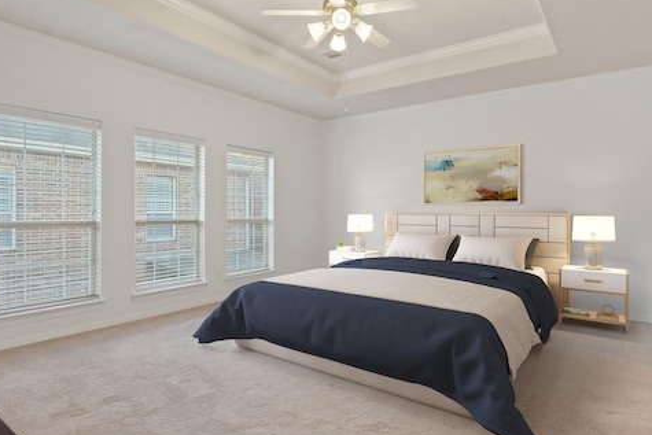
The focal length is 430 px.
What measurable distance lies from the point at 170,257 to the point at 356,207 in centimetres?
279

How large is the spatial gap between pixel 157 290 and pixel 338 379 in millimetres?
2590

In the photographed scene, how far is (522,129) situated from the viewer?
507 centimetres

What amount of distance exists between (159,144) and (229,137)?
936mm

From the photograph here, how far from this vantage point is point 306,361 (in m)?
3.17

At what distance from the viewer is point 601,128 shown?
459cm

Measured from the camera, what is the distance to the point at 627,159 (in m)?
4.46

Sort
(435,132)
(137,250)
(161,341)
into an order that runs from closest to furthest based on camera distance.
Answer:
1. (161,341)
2. (137,250)
3. (435,132)

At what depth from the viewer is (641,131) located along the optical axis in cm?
438

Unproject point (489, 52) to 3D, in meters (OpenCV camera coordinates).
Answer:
(1.68, -1.69, 4.41)

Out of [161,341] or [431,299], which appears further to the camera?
[161,341]

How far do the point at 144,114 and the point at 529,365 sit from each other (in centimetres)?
429

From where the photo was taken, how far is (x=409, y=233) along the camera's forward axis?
5.49 m

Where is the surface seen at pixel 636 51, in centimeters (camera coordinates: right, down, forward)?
(286, -153, 393)

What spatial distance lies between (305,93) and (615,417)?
4.42 m

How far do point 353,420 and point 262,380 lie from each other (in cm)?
80

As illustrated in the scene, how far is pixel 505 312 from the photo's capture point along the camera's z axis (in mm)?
2838

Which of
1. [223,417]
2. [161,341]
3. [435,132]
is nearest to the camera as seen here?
[223,417]

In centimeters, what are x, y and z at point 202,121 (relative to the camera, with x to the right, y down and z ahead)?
(-145, -113, 512)

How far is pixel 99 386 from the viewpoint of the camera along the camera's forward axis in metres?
2.90

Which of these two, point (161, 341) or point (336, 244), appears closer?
point (161, 341)

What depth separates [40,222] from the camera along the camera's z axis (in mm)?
3854
